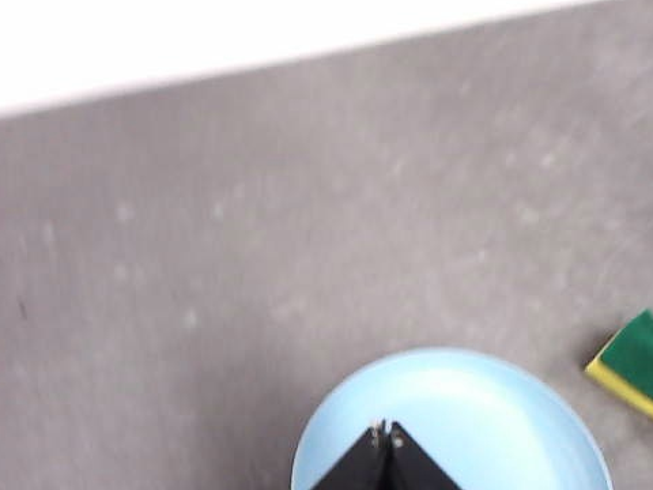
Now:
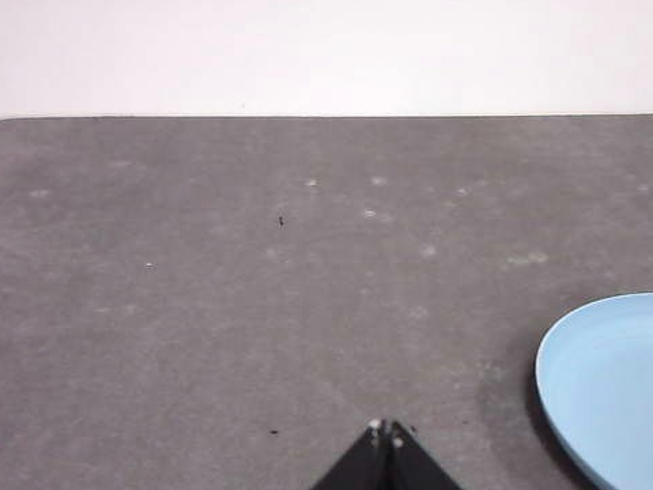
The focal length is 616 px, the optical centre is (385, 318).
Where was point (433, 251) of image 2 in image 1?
[194, 318]
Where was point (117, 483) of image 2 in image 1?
out of view
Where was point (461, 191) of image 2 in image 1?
[217, 211]
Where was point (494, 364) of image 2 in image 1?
[262, 466]
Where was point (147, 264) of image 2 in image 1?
out of view
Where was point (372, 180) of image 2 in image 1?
[117, 213]
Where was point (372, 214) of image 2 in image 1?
[123, 272]
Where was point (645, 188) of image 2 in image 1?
[398, 167]
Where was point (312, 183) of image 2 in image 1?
[49, 233]
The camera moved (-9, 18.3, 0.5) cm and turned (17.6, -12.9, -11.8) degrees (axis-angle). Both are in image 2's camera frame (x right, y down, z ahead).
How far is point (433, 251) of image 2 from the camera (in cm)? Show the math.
Match in image 1: (194, 318)
Lens distortion: small
Corrected for the turn = (194, 318) rotated by (-17.6, 12.9, 11.8) degrees = (318, 483)
Parallax in y = 483 - 251 = 232 px
Pixels from centre = 483 - 318 = 165 px
Depth = (focal length · move down - pixels from centre · move ahead) / parallax = (616 · 18.3 - 165 · 0.5) / 232 = (11272.8 - 82.5) / 232 = 11190.3 / 232 = 48.2 cm
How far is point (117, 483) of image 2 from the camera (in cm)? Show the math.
Match in image 1: out of view, so can't triangulate
Depth ≈ 28.9 cm
